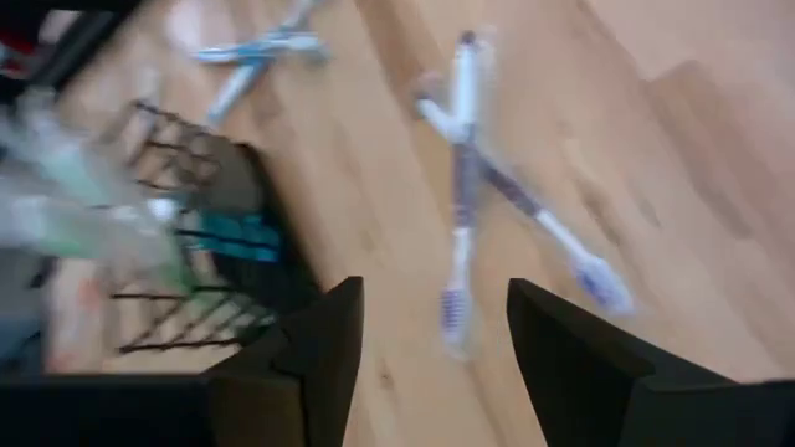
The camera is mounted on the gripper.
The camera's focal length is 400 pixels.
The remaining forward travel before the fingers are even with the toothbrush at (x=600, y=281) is 0.076 metres.
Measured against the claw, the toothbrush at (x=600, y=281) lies right.
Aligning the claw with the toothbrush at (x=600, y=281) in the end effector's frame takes 0.087 metres right and 0.038 metres down.
